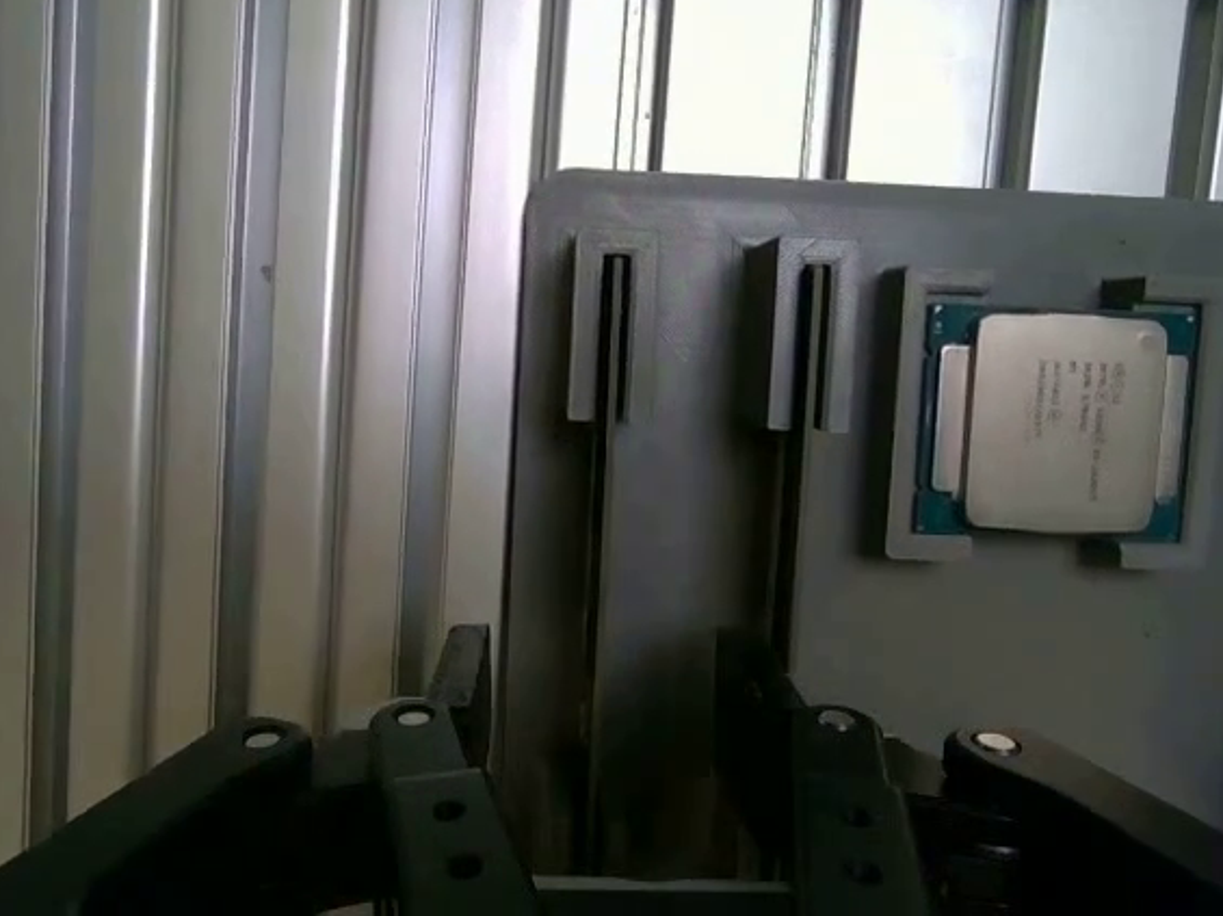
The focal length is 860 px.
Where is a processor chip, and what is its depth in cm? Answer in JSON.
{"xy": [1068, 386], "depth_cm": 16.2}
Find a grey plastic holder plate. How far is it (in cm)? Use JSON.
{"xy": [938, 635], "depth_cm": 17.9}
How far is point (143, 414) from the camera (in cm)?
18.4
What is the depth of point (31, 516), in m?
0.18
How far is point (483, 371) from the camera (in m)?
0.18
